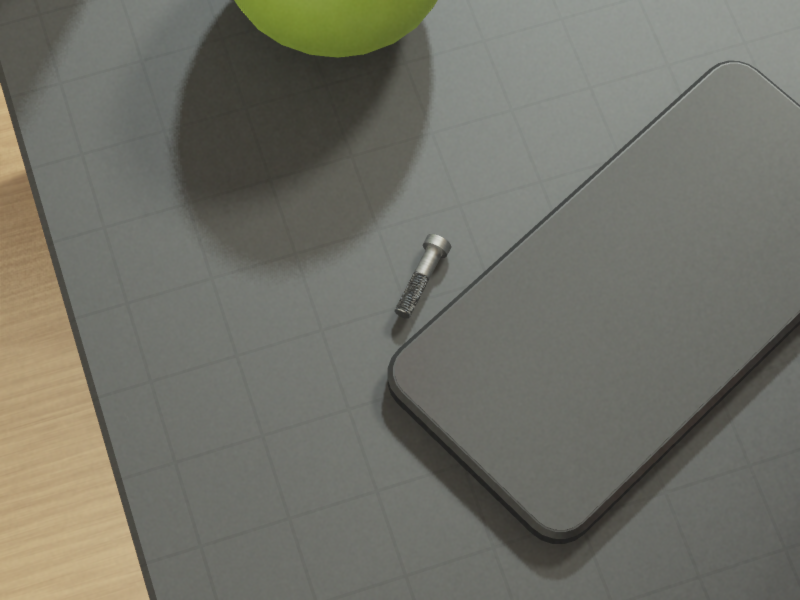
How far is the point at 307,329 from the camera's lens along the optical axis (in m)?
0.559

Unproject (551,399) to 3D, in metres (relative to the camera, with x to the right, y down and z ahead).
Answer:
(0.042, 0.027, 0.543)

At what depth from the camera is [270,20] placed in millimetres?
560

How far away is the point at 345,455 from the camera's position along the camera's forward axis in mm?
545

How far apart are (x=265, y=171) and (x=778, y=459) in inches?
6.67

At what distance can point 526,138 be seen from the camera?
1.919ft

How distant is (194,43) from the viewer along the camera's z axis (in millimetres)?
596

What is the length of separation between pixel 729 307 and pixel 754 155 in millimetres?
49

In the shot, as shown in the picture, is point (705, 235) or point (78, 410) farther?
point (78, 410)

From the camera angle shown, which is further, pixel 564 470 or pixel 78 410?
pixel 78 410

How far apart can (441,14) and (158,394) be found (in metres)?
0.148

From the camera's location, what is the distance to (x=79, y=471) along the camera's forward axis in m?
1.514

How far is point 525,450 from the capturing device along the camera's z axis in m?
0.537

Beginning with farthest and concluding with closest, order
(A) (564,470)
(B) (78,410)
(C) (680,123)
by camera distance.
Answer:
1. (B) (78,410)
2. (C) (680,123)
3. (A) (564,470)

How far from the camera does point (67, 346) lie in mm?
1554

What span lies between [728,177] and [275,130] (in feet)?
0.439

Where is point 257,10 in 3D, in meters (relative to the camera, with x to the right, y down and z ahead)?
(-0.041, -0.082, 0.560)

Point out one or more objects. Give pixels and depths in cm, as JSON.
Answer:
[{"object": "bolt", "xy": [422, 273], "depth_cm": 56.0}]
